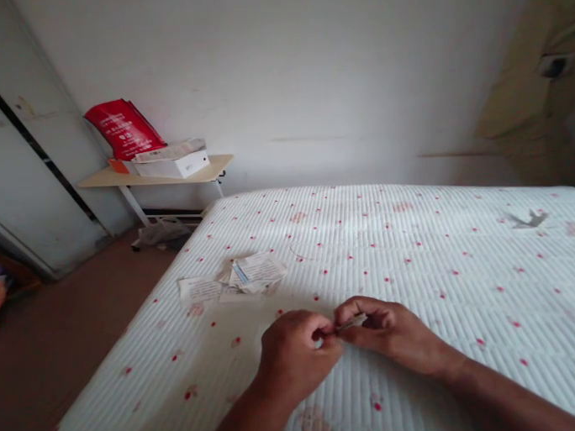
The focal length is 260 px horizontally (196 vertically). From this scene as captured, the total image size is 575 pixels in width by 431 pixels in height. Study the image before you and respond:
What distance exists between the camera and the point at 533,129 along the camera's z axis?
1.122 m

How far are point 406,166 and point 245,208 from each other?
0.893m

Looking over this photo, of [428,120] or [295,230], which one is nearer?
[295,230]

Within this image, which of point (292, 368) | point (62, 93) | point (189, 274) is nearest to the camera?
point (292, 368)

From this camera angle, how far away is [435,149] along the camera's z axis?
1202 millimetres

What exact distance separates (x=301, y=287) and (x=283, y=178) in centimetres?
109.6

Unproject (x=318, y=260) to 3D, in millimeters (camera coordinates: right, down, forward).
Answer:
(55, 110, 501)

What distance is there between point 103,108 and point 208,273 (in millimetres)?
1264

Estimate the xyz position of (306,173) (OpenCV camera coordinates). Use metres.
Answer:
(0.089, -0.287, 1.386)

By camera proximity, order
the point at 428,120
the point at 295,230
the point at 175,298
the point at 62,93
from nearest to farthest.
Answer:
1. the point at 175,298
2. the point at 295,230
3. the point at 428,120
4. the point at 62,93

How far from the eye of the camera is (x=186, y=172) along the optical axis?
1.195m

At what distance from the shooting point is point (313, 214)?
25.00 inches

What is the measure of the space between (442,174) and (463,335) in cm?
111.5

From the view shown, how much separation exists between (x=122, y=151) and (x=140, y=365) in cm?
129.4

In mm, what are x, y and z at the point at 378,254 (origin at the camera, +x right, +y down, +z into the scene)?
(161, 94, 507)

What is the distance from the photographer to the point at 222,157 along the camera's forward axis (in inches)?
53.83

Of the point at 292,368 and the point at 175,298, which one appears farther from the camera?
the point at 175,298

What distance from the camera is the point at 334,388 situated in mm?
303

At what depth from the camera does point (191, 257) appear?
1.738 feet

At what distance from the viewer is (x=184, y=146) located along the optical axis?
1280 mm

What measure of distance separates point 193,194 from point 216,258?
4.196ft

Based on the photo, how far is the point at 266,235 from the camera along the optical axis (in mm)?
579
